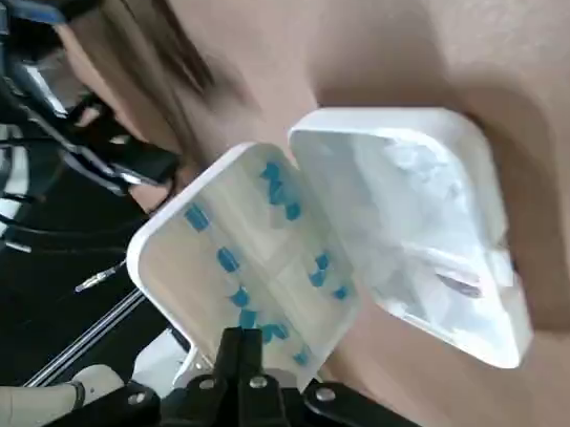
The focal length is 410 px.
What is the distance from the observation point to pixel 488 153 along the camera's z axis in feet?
0.36

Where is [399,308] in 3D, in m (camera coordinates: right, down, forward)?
(0.054, 0.045, 0.195)

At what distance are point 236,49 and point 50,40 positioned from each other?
0.430ft

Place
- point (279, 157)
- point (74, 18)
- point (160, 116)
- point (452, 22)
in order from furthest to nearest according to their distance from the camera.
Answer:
point (160, 116)
point (74, 18)
point (279, 157)
point (452, 22)

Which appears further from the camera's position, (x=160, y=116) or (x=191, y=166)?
(x=191, y=166)

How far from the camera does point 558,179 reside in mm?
107

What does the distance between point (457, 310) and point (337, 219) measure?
0.195ft

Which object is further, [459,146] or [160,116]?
[160,116]

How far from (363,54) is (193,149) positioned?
248mm

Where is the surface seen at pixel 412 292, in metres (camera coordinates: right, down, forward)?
(0.054, 0.033, 0.175)

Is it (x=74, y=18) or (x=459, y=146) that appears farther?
(x=74, y=18)

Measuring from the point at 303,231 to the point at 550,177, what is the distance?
100mm

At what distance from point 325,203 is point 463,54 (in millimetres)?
89

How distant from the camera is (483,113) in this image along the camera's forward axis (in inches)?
4.35

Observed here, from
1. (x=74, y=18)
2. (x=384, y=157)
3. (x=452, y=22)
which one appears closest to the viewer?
(x=452, y=22)

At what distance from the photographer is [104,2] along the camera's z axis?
0.27 meters

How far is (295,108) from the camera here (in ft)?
0.59

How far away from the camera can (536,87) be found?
0.312 ft

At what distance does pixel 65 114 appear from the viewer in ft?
0.83

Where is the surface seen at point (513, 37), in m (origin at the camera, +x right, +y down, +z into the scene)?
(0.051, -0.039, 0.091)

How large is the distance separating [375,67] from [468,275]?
7.5cm

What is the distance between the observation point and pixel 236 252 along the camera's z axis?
0.17 metres

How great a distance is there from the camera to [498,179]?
122mm
